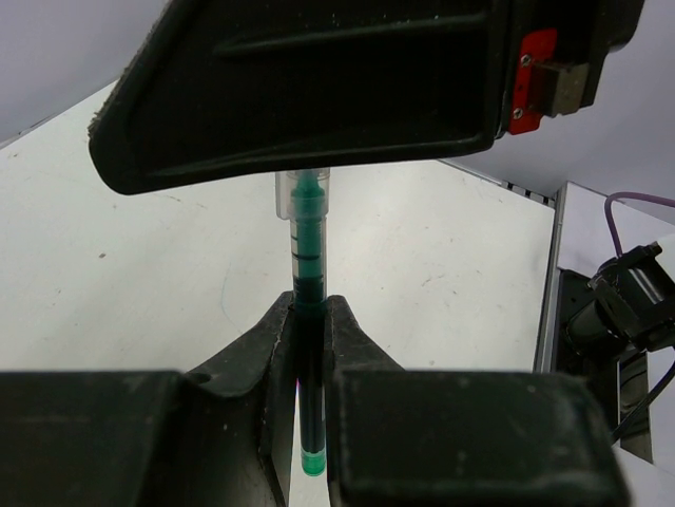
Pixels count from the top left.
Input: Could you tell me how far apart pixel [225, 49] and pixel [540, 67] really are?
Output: 5.9 centimeters
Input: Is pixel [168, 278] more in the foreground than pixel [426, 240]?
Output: Yep
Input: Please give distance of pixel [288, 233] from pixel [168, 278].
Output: 14.9 centimeters
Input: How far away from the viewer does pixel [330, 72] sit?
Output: 7.8 centimeters
